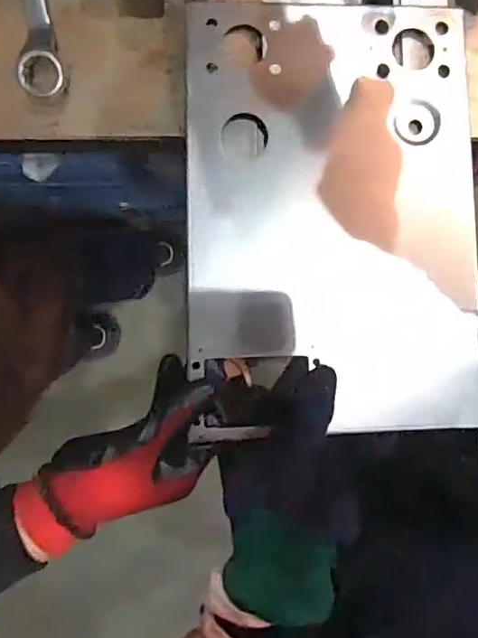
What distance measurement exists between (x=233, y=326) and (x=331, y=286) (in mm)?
72

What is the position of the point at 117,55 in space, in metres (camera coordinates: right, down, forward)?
(-0.104, -0.231, 0.492)

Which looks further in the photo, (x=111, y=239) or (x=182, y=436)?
(x=111, y=239)

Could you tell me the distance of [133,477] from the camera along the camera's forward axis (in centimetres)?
38.0

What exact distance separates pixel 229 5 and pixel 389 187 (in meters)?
0.174

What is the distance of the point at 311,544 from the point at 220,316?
0.156 metres

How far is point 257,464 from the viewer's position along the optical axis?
1.260 feet

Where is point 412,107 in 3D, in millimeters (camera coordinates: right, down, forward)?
(126, -153, 382)

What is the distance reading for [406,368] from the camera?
1.252ft

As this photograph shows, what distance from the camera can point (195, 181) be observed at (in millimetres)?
388

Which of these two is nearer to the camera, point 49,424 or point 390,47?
point 390,47

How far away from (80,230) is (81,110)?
20.4cm

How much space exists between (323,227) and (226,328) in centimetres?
9.6

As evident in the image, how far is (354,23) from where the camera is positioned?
383 millimetres

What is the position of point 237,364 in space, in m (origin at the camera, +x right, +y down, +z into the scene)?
(0.001, 0.030, 0.392)

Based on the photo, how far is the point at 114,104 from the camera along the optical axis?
1.662 feet

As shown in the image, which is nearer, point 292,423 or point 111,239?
point 292,423

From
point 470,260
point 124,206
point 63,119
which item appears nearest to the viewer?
point 470,260

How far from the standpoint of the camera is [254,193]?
0.389 metres

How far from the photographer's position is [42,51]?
46.0 centimetres

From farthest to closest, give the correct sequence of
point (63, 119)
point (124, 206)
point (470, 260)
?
1. point (124, 206)
2. point (63, 119)
3. point (470, 260)

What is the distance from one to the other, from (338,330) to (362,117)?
153mm

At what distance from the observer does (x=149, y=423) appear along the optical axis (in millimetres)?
385
